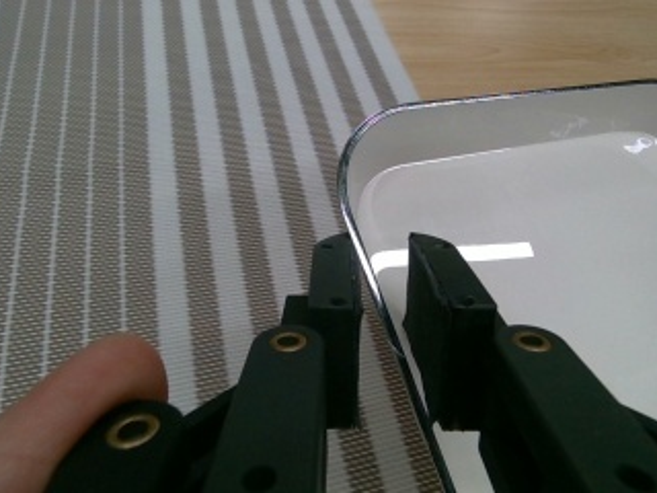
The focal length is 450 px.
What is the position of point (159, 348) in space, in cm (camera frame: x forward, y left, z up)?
(16.5, 6.2, -3.7)

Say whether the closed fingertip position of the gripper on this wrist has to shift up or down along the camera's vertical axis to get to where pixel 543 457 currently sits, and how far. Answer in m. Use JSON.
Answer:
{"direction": "down", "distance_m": 0.018}

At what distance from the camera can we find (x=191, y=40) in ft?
0.860

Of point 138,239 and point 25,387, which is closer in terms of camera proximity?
point 25,387

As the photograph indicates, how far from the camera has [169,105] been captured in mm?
231

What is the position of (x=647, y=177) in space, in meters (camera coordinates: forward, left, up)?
(0.158, -0.117, 0.025)

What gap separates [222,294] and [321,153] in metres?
0.092

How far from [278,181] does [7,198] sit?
0.114 m

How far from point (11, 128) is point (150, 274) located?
10.5cm

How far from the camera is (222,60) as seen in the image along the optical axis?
25.6cm

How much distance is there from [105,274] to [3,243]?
0.043 m

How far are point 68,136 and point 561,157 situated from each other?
8.46 inches

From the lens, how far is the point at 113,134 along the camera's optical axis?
216 mm

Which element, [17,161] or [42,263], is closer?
[42,263]

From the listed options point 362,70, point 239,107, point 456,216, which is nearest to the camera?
point 456,216

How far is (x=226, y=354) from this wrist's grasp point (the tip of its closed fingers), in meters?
0.082

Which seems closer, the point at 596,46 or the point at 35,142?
the point at 35,142

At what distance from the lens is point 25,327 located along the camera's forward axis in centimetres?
16.3

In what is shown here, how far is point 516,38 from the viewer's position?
1.033 feet

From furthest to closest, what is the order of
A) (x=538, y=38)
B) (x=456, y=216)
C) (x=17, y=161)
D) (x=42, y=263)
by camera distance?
(x=538, y=38) > (x=17, y=161) > (x=42, y=263) > (x=456, y=216)

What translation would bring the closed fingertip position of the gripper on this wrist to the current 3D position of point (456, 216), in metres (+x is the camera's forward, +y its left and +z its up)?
(0.027, -0.027, 0.017)

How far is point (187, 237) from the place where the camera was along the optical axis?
0.192m

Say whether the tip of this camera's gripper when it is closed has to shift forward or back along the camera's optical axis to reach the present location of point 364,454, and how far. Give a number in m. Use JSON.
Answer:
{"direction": "forward", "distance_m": 0.043}

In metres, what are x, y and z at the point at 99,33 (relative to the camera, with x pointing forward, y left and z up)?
(0.253, 0.129, 0.120)

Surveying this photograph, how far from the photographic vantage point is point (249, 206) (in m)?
0.205

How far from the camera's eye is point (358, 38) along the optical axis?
28.7 cm

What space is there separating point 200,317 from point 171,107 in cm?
11.8
